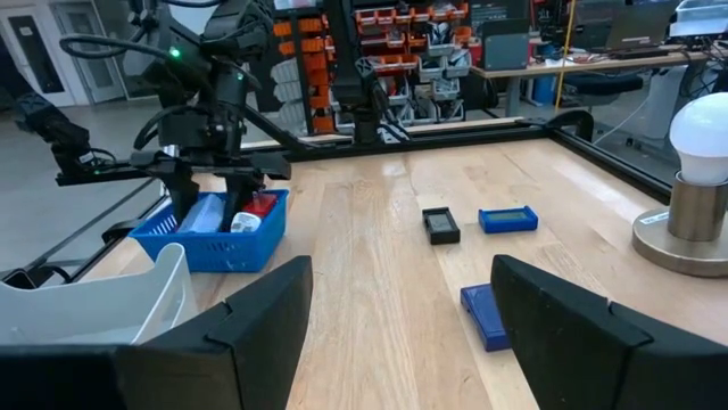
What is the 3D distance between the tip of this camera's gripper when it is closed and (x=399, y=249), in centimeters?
31.5

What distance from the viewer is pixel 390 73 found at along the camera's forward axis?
2245 millimetres

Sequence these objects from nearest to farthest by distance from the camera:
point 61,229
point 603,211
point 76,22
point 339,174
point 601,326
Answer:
1. point 601,326
2. point 603,211
3. point 339,174
4. point 61,229
5. point 76,22

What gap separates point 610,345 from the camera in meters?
0.060

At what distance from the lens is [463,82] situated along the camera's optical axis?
229.9cm

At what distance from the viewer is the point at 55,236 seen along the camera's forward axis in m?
2.437

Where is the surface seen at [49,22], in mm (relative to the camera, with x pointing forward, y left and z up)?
(4515, 3929, 2266)

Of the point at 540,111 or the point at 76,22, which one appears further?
the point at 76,22

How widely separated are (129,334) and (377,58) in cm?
219.0

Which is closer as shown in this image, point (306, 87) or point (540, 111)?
point (306, 87)

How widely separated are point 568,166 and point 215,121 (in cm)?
52.5

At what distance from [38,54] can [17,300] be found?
6.032 meters

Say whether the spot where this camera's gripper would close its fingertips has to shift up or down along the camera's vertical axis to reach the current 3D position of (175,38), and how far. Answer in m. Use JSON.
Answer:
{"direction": "up", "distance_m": 0.190}

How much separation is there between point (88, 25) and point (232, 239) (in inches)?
237.44

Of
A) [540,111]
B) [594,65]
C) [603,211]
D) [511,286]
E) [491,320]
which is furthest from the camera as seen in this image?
[540,111]

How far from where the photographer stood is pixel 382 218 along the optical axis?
0.493 metres

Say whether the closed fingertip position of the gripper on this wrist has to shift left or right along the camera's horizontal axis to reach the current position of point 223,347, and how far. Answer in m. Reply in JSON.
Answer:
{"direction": "left", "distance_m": 0.033}

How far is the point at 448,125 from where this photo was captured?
32.33 inches

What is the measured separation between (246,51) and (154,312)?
31.3 cm

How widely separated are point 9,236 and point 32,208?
50.4cm

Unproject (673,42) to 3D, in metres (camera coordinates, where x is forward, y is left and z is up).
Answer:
(2.253, -1.903, 1.006)

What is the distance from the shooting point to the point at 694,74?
225.2 cm

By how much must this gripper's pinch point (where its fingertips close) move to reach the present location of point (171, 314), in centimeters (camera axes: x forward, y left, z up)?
(16.5, 15.8, -6.4)

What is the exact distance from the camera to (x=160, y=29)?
363 mm

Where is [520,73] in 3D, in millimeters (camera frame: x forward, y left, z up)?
(2092, -881, 755)

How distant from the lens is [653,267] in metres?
0.351

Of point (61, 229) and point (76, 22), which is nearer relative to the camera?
point (61, 229)
